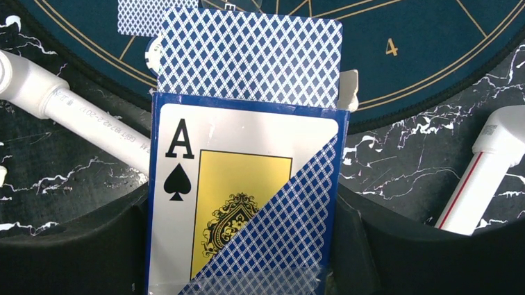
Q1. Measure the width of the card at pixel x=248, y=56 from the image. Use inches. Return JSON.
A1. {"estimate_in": 1.2}

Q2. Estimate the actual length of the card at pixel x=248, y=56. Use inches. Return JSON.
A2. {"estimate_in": 2.4}

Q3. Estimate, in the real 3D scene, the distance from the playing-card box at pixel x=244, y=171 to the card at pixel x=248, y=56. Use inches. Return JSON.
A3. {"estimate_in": 1.5}

